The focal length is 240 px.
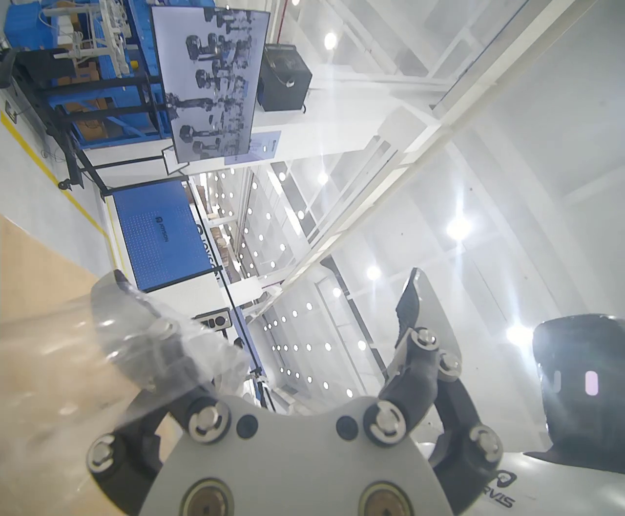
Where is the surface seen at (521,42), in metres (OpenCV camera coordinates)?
(2.937, -2.888, 2.653)

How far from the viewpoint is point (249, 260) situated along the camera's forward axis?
679.6 cm

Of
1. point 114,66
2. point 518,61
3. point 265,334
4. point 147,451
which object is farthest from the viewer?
point 265,334

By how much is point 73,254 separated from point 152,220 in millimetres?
1266

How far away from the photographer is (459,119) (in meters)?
3.873

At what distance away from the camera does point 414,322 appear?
91 mm

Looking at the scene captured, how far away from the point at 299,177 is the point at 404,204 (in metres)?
2.392

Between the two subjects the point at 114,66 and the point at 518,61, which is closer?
the point at 114,66

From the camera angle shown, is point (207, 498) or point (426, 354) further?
point (426, 354)

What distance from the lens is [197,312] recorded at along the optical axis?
2776 mm

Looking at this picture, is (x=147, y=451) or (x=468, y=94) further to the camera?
(x=468, y=94)

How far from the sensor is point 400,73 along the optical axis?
3888 mm

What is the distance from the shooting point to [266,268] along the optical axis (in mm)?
6891

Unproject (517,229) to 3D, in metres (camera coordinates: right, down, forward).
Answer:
(3.328, -0.492, 3.391)

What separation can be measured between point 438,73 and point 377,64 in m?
1.009

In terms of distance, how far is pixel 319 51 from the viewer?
13.196ft

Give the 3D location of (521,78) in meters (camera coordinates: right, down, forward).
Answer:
(3.074, -2.525, 2.879)

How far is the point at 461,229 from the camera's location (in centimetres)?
410.7

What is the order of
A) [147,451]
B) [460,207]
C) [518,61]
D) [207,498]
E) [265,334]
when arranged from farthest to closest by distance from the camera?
1. [265,334]
2. [460,207]
3. [518,61]
4. [147,451]
5. [207,498]

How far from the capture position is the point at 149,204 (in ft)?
9.917

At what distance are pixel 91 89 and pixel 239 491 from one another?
266.3 cm

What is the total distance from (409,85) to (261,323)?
7027mm

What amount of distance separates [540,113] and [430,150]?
5.465ft
